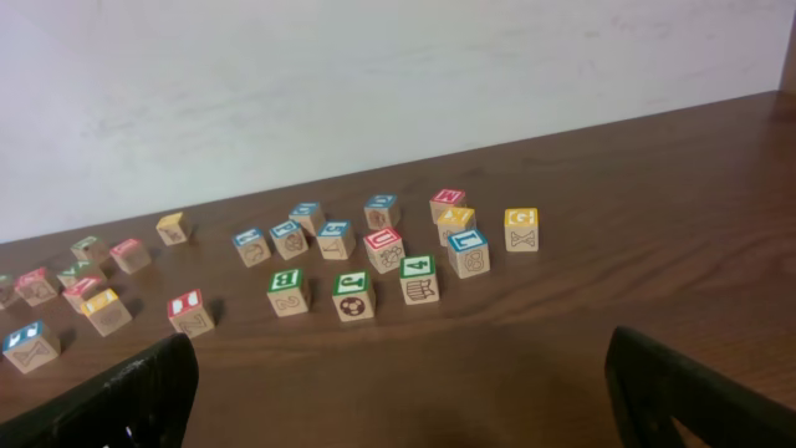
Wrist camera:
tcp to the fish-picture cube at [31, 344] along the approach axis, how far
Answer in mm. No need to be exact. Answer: The fish-picture cube at [31, 344] is 215 mm ahead.
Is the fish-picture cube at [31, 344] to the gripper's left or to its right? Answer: I'd say left.
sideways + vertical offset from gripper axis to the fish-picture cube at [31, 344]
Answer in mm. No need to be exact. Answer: It's 336 mm to the left and 184 mm down.
